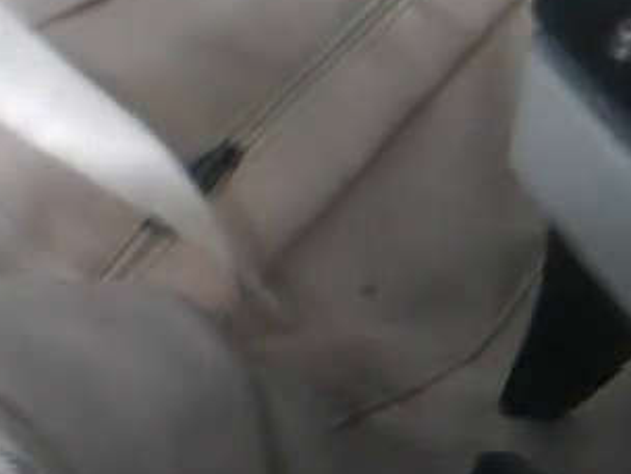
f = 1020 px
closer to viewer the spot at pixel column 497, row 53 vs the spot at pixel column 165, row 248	The spot at pixel column 165, row 248.
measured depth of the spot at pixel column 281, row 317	31.7cm.
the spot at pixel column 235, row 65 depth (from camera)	34.2cm.
